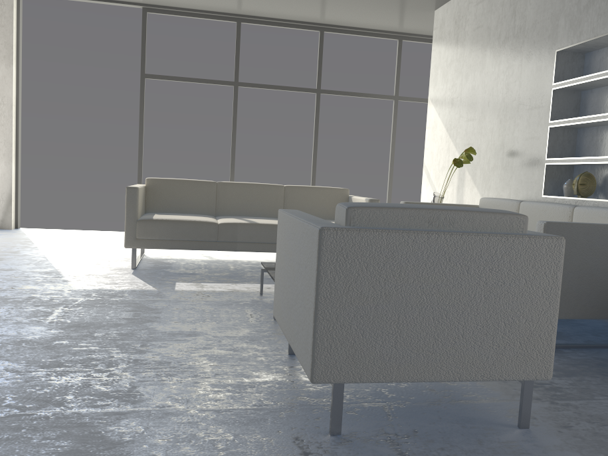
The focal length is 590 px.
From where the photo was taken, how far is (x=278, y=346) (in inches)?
98.7

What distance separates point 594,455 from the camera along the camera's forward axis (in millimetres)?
1619

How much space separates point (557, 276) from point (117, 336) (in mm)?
1780

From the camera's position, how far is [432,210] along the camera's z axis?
5.61ft

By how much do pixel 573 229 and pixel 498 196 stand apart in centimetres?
204

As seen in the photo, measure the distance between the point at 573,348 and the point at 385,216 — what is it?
62.3 inches

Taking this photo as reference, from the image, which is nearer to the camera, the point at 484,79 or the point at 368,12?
the point at 484,79

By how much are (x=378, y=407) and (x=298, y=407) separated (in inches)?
10.2

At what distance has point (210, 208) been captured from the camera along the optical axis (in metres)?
4.89

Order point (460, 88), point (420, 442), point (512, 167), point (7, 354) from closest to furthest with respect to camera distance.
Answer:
point (420, 442)
point (7, 354)
point (512, 167)
point (460, 88)

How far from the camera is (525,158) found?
4265mm

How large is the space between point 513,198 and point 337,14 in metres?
3.14

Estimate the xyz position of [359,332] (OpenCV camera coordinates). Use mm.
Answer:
(155, 292, 1633)

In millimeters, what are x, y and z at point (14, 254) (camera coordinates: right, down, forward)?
(-2258, 208, 4626)

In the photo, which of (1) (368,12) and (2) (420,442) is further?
(1) (368,12)

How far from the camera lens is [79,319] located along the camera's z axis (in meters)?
2.78

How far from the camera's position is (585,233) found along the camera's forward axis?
2.62 m

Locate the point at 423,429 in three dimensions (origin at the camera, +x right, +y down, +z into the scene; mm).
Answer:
(355, 598, 1739)

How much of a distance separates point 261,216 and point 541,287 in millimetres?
3430

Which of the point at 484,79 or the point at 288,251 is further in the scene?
the point at 484,79

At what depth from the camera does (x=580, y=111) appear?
4.00 metres

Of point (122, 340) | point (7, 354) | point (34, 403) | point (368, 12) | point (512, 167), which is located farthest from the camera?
point (368, 12)

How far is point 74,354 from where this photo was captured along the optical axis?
2.26 m
